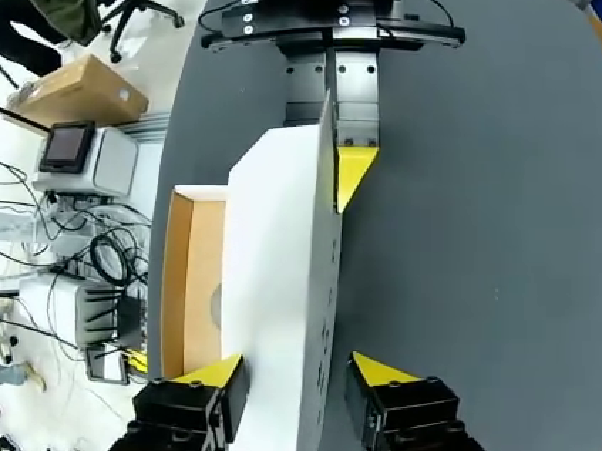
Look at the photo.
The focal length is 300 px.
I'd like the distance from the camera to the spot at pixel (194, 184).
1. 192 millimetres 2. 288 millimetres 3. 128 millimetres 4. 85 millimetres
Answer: 2
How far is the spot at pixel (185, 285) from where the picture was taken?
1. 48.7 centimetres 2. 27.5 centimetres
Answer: 2
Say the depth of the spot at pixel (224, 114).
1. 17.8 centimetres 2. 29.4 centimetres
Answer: 2
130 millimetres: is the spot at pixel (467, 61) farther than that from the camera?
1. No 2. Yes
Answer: 2
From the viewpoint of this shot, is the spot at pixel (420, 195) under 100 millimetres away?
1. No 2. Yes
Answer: 1
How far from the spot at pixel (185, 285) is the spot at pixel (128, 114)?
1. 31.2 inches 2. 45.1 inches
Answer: 2
